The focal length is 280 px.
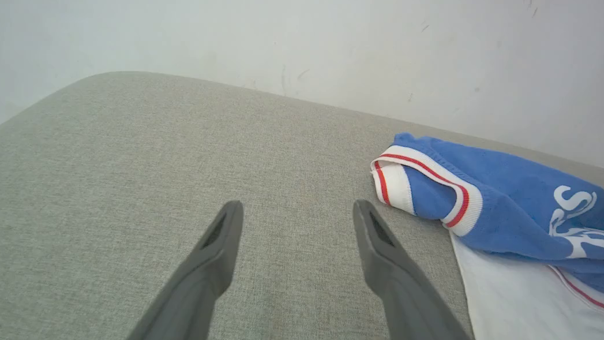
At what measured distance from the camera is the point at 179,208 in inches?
8.24

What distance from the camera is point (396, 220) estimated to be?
23.3cm

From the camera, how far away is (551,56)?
1.679 feet

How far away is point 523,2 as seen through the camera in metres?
0.461

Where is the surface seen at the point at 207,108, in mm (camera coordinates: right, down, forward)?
(-113, -73, 343)

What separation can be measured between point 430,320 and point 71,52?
745 millimetres

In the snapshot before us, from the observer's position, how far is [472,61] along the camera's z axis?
52.8 centimetres

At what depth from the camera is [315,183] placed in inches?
9.97

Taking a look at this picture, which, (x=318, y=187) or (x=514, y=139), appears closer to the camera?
(x=318, y=187)

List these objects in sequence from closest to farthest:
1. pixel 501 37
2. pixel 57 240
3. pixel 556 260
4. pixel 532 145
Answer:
1. pixel 57 240
2. pixel 556 260
3. pixel 501 37
4. pixel 532 145

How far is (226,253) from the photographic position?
8.4 centimetres

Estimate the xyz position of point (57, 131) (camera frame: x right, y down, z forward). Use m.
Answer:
(-0.234, -0.037, 0.270)

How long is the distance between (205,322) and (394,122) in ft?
1.335

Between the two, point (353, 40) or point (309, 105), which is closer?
point (309, 105)

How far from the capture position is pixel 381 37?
51.4 cm

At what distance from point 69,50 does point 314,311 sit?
687 mm

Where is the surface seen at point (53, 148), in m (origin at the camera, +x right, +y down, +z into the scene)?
(-0.218, -0.019, 0.247)

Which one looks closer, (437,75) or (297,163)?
(297,163)

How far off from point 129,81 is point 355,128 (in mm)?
312

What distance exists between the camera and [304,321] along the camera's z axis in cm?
16.4

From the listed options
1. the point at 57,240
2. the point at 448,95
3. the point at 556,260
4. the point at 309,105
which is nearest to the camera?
the point at 57,240

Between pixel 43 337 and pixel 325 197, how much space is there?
192mm

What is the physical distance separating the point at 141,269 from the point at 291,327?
0.315ft
